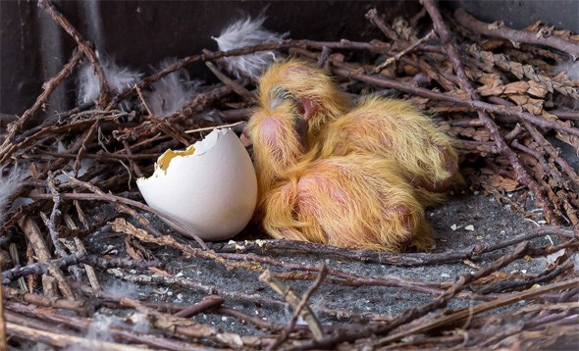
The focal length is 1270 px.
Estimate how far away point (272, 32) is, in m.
0.40
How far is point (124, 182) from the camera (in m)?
0.35
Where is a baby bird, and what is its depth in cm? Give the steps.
Pixel: (365, 126)
Edges: (265, 74), (459, 175)
Span in pixels = sqrt((459 - 265)^2 + (175 - 74)^2) = 219 px
Real span: about 6.0 cm
Depth = focal length * real span / span in pixels = 1270 * 6.0 / 219 = 34.8 cm
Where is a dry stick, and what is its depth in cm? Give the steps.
Pixel: (245, 51)
Edges: (112, 100), (389, 45)
Span in pixels = sqrt((389 - 112)^2 + (100 - 45)^2) = 282 px
Real span: about 8.1 cm
Depth = focal length * real span / span in pixels = 1270 * 8.1 / 282 = 36.5 cm
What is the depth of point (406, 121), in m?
0.35
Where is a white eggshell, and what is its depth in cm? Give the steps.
Pixel: (206, 187)
Edges: (146, 202), (255, 175)
Span in pixels = sqrt((255 - 146)^2 + (202 - 175)^2) = 112 px
Real span: about 2.9 cm
Depth = focal length * real span / span in pixels = 1270 * 2.9 / 112 = 32.9 cm
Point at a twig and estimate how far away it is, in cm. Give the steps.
Pixel: (132, 204)
Edges: (64, 173), (207, 247)
Span in pixels = sqrt((207 - 64)^2 + (247 - 173)^2) = 161 px
Real span: about 4.1 cm
Depth = focal length * real span / span in pixels = 1270 * 4.1 / 161 = 32.3 cm
